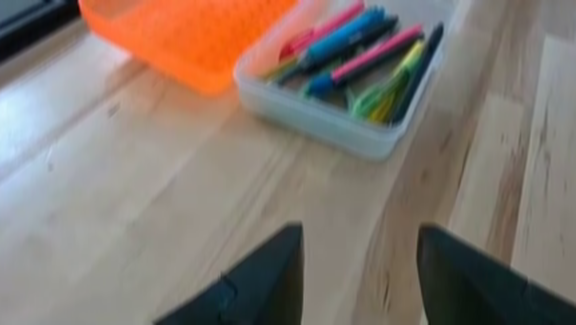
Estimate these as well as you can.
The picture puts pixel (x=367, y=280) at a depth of 25.1 cm.
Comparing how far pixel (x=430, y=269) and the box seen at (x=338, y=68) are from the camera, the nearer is pixel (x=430, y=269).
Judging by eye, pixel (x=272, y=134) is 32.8 cm from the camera.
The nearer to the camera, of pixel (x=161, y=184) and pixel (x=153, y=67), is pixel (x=161, y=184).
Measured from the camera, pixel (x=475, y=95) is 37.6 cm away.
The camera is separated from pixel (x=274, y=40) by 36.6 cm.
